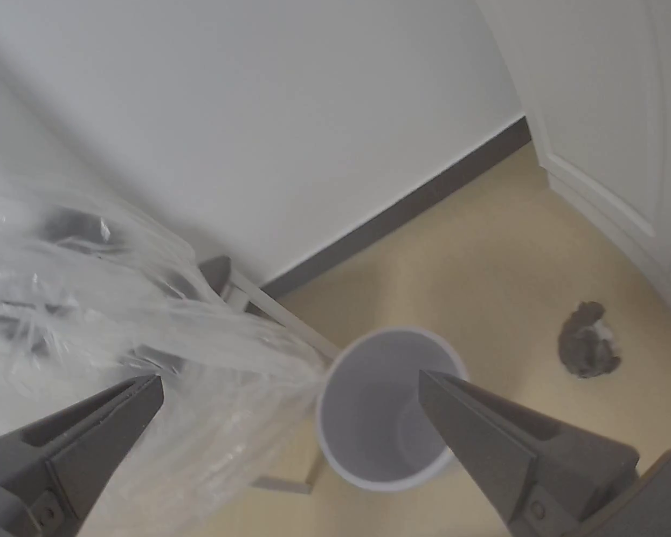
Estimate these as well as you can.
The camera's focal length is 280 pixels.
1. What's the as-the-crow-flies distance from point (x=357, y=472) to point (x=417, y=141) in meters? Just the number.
0.769
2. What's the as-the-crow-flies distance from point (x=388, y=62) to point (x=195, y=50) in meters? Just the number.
0.485
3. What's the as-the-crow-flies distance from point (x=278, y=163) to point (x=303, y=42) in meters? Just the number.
0.330
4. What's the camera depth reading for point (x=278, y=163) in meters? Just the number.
0.742
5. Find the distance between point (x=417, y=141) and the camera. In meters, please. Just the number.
0.737
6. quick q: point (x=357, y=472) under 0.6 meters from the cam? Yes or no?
Yes
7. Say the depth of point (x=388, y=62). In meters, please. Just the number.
0.587
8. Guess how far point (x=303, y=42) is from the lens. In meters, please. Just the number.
0.535
